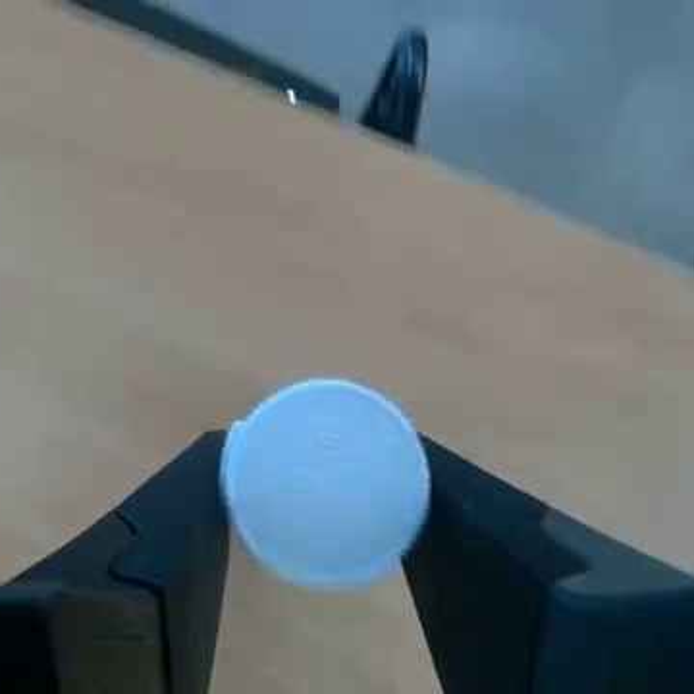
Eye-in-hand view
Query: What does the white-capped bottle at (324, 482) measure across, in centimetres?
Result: 2.7
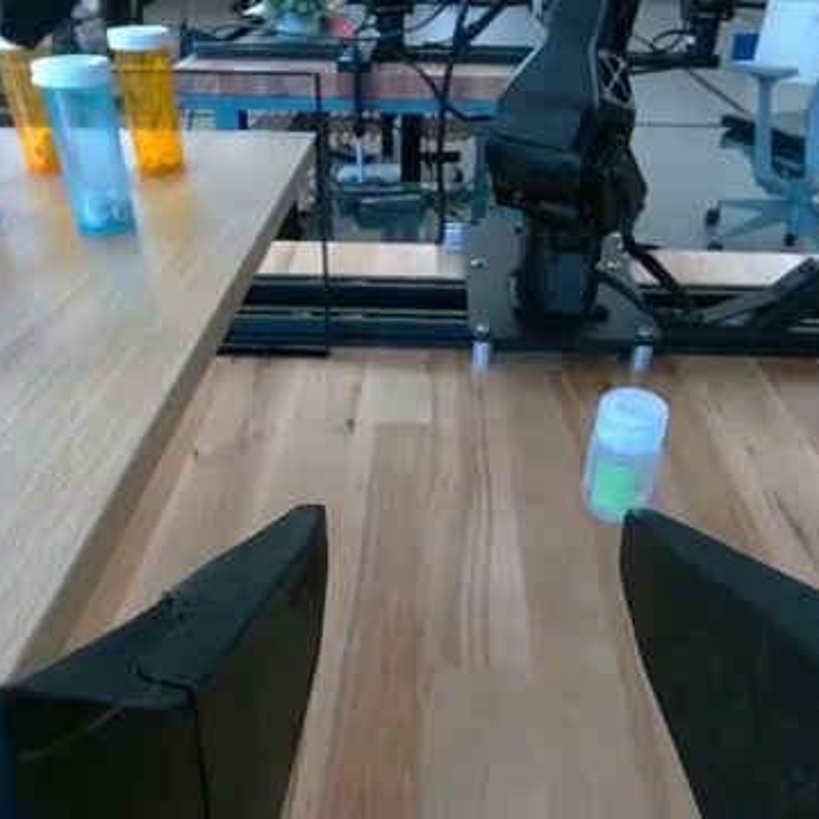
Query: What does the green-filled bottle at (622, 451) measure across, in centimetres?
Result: 3.1
